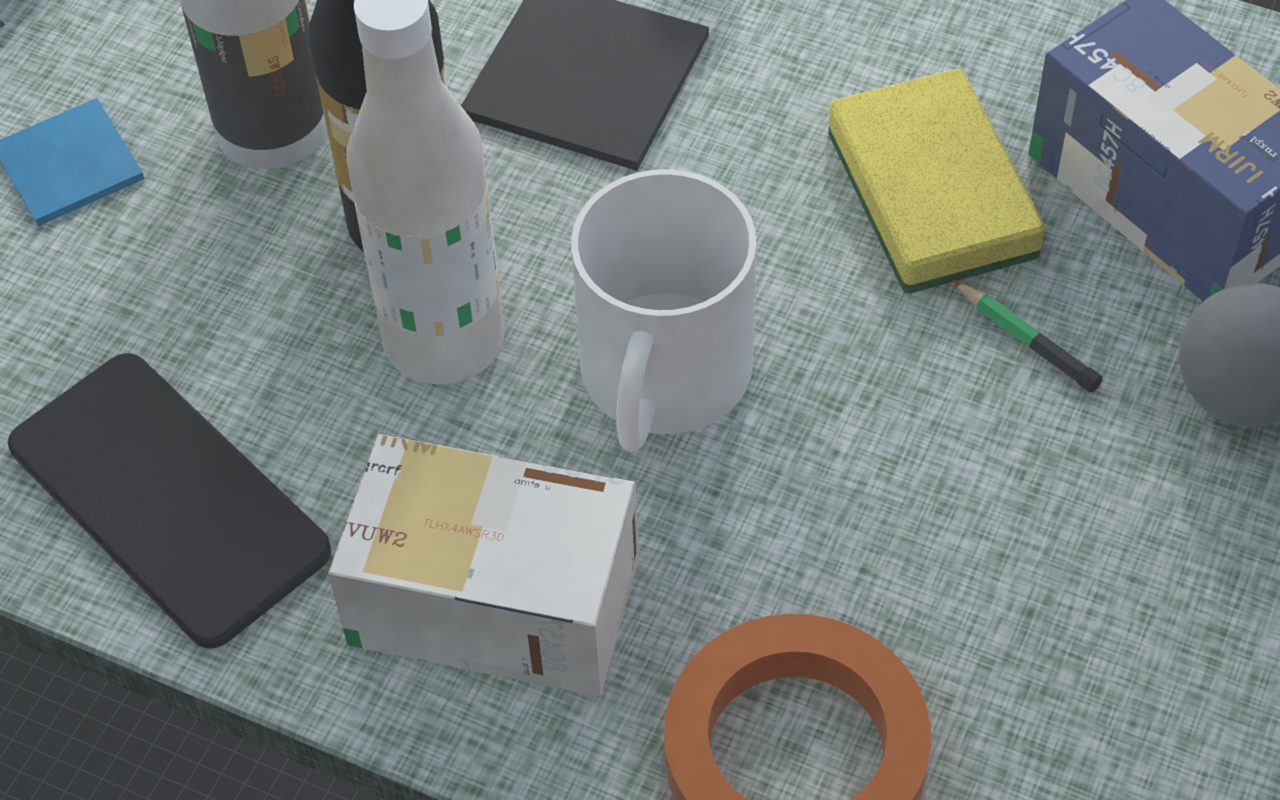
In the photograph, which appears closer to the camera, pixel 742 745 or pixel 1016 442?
pixel 742 745

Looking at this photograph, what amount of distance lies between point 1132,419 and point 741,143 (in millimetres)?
250

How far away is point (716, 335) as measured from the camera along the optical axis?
106.2cm

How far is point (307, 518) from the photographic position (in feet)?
3.56

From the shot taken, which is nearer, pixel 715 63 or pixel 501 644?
pixel 501 644

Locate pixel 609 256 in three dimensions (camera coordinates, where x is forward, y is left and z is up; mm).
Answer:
(1117, 14, 68)

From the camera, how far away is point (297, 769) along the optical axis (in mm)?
1715

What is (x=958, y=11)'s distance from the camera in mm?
1264

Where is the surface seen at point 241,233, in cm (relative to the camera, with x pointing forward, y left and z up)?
(119.0, 20.1, 8.4)

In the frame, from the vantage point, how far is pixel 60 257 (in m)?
1.19

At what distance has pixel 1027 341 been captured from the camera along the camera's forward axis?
1.13 metres

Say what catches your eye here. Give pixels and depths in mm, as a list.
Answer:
- ball [1235, 355]: 1064 mm
- sponge [935, 180]: 1167 mm

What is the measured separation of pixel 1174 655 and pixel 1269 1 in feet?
3.98

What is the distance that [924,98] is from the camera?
1.20 m

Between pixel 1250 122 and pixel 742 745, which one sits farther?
pixel 1250 122

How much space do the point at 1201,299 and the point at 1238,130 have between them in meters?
0.09

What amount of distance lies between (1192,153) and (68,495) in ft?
1.80

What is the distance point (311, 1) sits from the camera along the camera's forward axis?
1.28m
